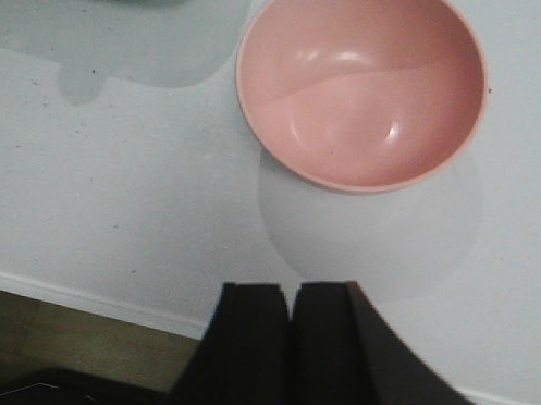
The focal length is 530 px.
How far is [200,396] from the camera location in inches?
3.39

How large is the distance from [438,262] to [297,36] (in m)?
0.163

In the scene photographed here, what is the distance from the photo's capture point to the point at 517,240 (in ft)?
1.056

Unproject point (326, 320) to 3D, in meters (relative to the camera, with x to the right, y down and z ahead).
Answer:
(0.011, 0.023, 0.104)

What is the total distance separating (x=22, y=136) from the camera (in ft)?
1.116

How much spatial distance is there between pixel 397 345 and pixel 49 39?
342 mm

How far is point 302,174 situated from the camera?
0.889 ft

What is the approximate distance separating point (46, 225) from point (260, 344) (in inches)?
10.35

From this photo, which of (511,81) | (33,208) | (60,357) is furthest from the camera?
(60,357)

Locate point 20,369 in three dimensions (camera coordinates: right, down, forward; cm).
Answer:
(-49.2, 32.8, 109.0)

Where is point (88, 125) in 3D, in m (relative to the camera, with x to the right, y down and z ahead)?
(-0.115, -0.049, 0.342)

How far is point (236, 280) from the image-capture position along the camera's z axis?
1.037 feet

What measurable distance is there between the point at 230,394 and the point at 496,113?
1.024ft

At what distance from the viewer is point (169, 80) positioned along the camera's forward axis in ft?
1.154

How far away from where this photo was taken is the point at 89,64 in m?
0.354

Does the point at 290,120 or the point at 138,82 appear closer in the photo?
the point at 290,120

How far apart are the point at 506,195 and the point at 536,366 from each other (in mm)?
99

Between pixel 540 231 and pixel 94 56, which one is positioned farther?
pixel 94 56

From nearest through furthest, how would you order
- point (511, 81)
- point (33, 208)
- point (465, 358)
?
1. point (465, 358)
2. point (33, 208)
3. point (511, 81)

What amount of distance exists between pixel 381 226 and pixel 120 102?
0.184 meters

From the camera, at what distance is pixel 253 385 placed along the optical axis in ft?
0.292

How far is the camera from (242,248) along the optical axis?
322mm
